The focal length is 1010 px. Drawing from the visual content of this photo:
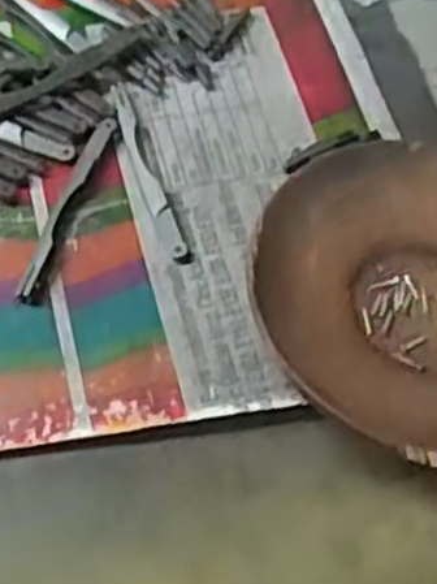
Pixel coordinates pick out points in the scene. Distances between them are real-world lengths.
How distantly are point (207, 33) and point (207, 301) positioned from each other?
0.400 ft

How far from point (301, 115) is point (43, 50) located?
0.317ft

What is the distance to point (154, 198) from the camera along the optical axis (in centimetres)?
33.8

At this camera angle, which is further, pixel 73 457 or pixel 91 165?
pixel 91 165

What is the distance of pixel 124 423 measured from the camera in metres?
0.285

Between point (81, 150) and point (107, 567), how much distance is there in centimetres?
14.8

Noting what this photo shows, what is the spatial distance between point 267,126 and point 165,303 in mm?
87

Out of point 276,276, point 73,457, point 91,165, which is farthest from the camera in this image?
point 91,165

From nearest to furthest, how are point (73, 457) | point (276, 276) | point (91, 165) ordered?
point (73, 457), point (276, 276), point (91, 165)

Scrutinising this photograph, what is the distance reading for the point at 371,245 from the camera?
0.326 m

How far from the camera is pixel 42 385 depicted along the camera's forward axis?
0.956ft

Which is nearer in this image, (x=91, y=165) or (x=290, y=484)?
(x=290, y=484)

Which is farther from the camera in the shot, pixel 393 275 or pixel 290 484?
pixel 393 275

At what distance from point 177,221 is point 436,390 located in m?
0.100

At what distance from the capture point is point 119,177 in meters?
0.343

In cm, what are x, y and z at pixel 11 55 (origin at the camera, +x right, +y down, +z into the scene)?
(-7.5, -8.5, 36.7)

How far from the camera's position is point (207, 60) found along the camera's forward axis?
1.240 ft

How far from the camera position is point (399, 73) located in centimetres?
38.9

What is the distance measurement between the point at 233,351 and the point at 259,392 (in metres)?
0.016

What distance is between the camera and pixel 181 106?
36.6 centimetres

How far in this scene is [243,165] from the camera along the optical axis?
352 millimetres

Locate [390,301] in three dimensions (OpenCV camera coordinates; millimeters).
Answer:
(53, 3, 315)

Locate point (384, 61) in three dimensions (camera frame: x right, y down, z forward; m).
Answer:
(0.063, -0.087, 0.391)
